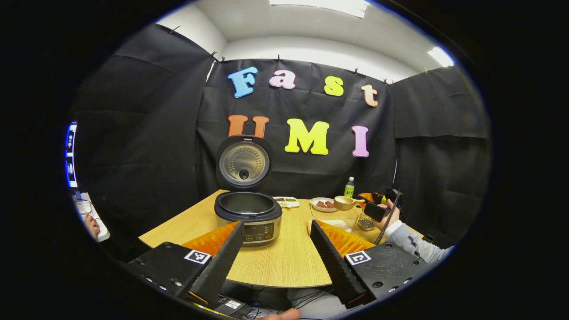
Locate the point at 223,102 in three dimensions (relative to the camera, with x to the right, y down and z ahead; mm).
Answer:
(-478, -546, 990)

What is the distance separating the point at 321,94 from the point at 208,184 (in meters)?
1.233

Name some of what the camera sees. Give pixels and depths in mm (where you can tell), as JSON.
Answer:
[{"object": "spoon", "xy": [344, 203]}, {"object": "small dish", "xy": [286, 202], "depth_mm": 822}, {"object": "rice cooker", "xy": [249, 218], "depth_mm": 378}, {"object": "wooden table", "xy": [289, 258], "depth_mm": 340}]

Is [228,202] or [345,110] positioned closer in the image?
[228,202]

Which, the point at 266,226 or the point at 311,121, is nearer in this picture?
the point at 266,226

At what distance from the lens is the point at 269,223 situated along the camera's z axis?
391 mm

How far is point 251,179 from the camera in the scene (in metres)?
0.556

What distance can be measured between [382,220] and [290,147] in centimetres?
79.7

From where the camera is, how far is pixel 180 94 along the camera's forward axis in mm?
727

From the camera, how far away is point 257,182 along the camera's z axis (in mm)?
553

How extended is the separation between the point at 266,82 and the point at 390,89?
124.1 cm

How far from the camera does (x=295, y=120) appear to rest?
1.018 m

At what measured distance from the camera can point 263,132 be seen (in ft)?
3.334

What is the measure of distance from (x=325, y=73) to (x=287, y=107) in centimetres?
55.0

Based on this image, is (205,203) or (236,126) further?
(236,126)

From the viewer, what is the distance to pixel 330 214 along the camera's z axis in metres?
0.690

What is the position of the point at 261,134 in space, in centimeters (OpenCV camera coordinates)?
(-15.4, -22.3, 101.6)

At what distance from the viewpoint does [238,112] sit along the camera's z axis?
3.297 feet
